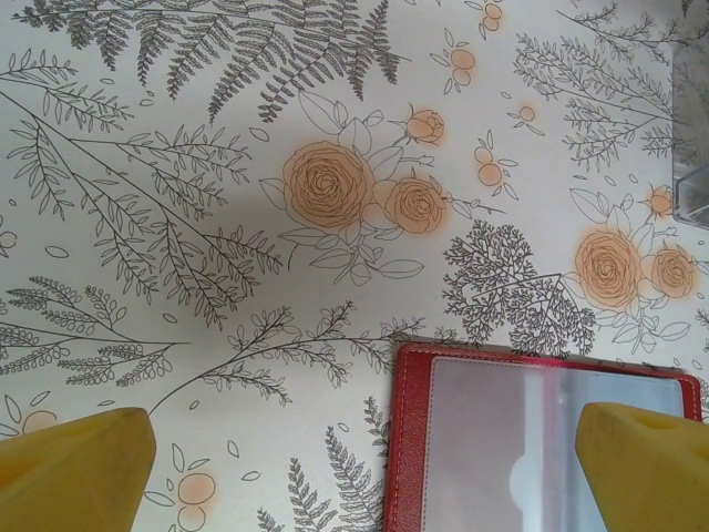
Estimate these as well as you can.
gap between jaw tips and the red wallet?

11.3 cm from the fingertips.

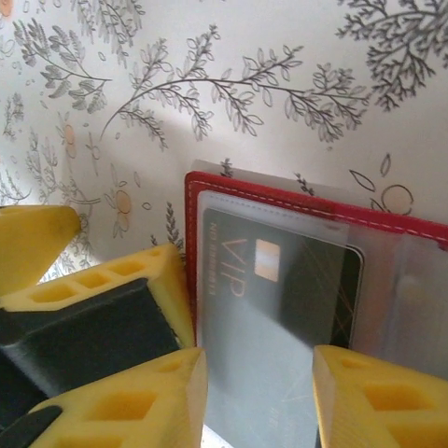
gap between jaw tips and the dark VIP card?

2.2 cm from the fingertips.

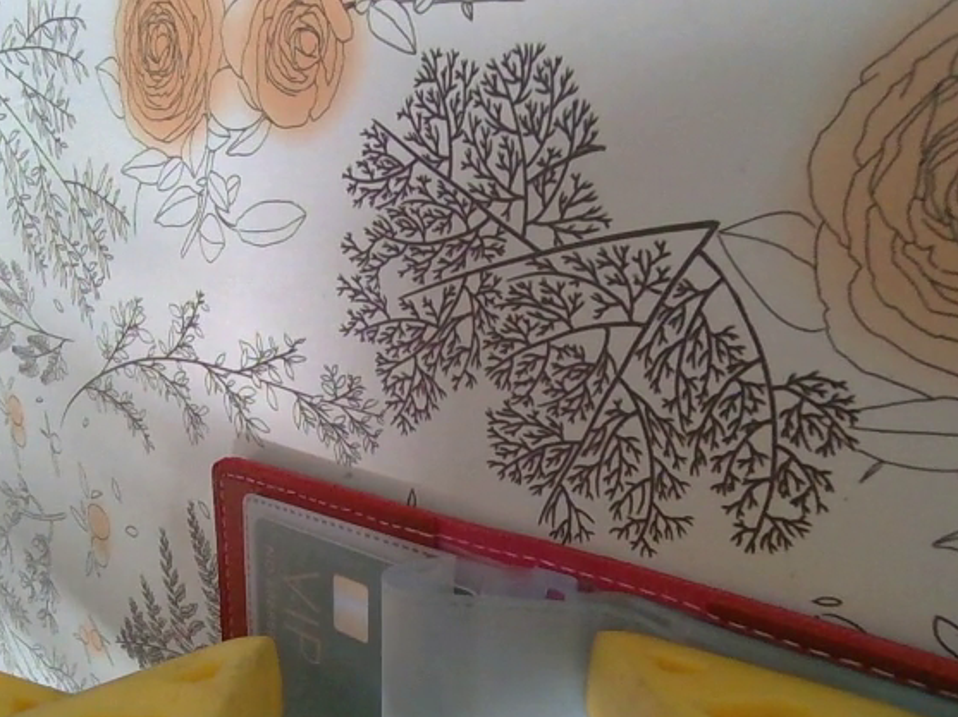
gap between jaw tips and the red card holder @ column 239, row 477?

6.8 cm from the fingertips.

